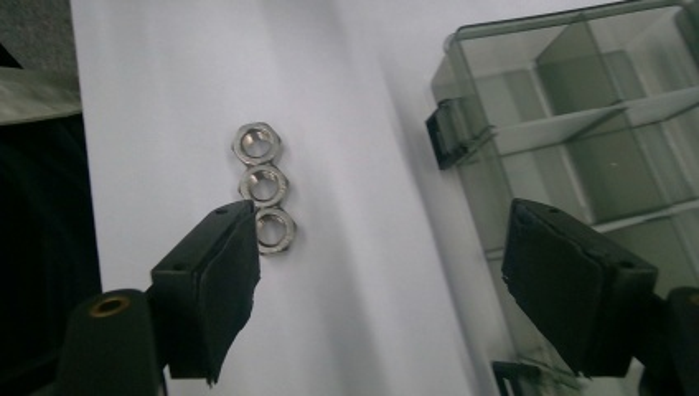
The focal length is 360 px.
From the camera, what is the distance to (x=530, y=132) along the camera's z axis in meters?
0.158

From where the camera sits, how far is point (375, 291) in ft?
0.554

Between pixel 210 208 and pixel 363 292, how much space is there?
83mm

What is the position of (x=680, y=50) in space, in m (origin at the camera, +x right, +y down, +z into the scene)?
(0.178, -0.079, 0.192)

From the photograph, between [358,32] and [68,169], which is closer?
[358,32]

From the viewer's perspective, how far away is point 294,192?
177 millimetres

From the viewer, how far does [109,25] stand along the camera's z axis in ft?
0.623

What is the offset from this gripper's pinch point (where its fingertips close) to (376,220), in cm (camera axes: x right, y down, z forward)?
(0.5, 0.5, 6.5)

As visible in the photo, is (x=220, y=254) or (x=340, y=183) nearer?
(x=220, y=254)

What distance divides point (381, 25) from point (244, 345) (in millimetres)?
181

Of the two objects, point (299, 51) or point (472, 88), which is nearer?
point (472, 88)

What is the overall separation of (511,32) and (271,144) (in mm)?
123

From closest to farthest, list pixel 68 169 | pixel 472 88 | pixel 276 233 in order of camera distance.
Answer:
1. pixel 472 88
2. pixel 276 233
3. pixel 68 169

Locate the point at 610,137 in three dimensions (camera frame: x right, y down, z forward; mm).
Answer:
(120, -28, 163)

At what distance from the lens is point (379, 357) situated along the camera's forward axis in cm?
16.3

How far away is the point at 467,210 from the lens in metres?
0.181

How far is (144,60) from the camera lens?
0.187 m

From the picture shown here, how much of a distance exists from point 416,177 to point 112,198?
0.148m

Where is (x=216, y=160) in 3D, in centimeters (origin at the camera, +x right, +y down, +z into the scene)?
(-6.5, -1.8, 17.7)

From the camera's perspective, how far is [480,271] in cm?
17.5

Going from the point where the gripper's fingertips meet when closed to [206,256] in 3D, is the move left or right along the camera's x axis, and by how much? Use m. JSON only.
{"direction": "left", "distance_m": 0.035}

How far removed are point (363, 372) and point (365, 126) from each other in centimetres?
11.9

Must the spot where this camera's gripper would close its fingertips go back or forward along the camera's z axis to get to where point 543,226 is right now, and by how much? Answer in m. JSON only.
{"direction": "back", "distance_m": 0.039}

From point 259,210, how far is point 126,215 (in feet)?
0.208

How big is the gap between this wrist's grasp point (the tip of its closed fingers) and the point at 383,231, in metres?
0.065

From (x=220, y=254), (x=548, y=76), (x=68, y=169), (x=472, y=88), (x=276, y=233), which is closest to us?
(x=220, y=254)

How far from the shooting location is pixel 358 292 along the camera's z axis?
0.168 meters
